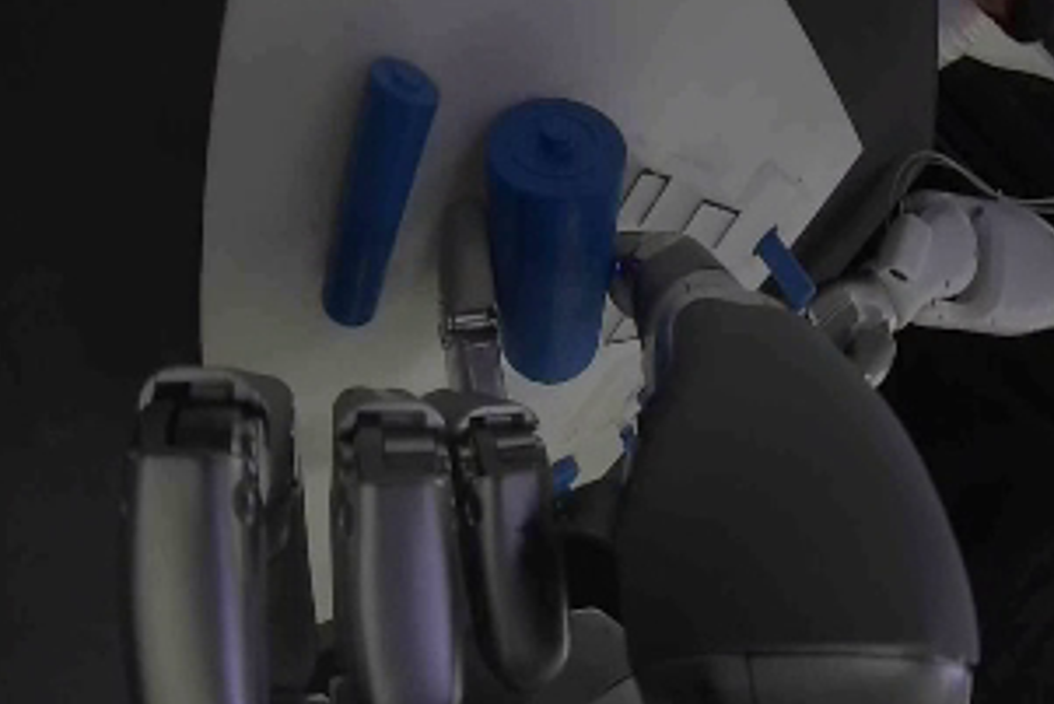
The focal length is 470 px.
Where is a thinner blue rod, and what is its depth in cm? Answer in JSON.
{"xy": [376, 187], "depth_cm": 8.7}
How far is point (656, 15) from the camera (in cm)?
11.9
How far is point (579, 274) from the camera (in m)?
0.115
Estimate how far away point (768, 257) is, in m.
0.276
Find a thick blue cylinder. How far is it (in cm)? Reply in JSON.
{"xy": [551, 229], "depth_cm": 10.3}
